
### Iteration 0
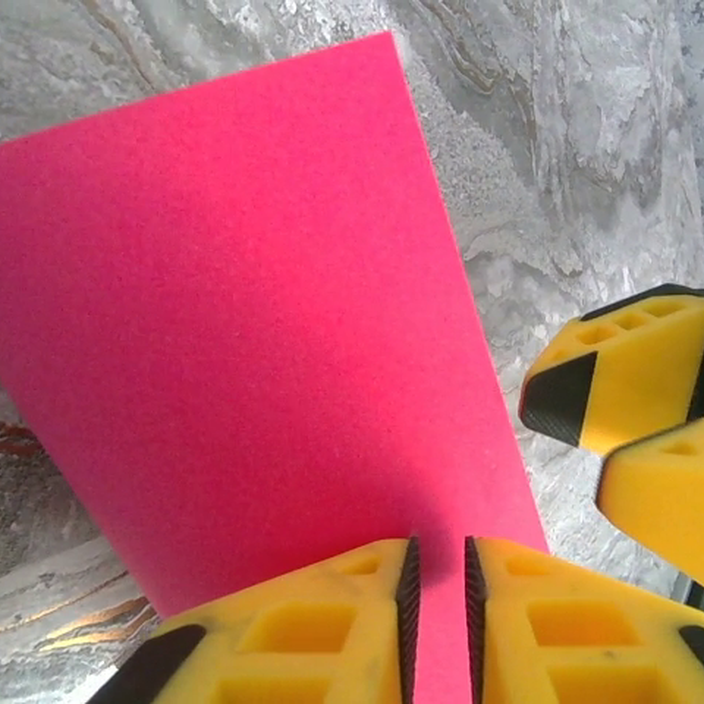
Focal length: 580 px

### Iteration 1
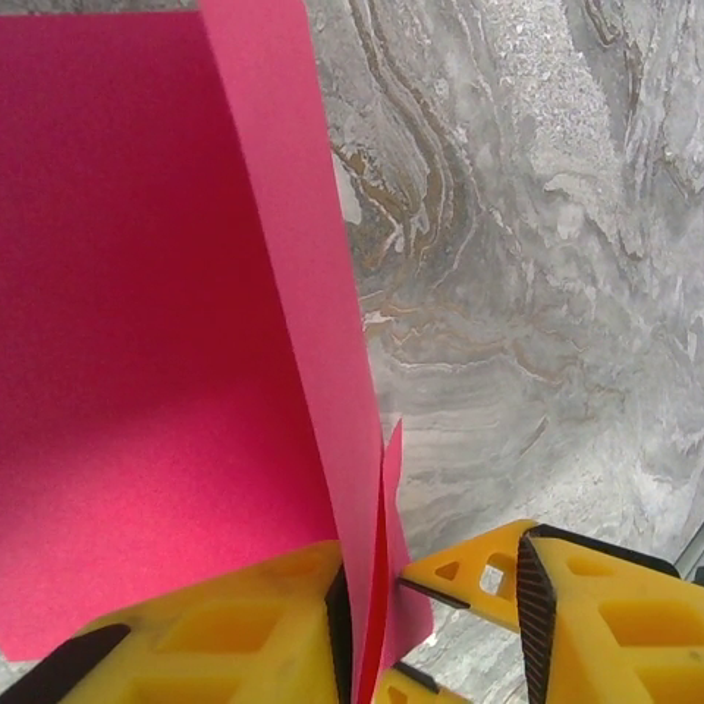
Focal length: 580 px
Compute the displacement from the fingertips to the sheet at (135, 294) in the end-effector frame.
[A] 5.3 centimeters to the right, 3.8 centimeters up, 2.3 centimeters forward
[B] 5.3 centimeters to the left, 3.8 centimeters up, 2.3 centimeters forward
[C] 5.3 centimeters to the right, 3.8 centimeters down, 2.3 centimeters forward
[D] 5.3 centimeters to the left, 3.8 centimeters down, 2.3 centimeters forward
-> [B] 5.3 centimeters to the left, 3.8 centimeters up, 2.3 centimeters forward
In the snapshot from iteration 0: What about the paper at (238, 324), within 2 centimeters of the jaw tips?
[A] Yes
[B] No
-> [B] No
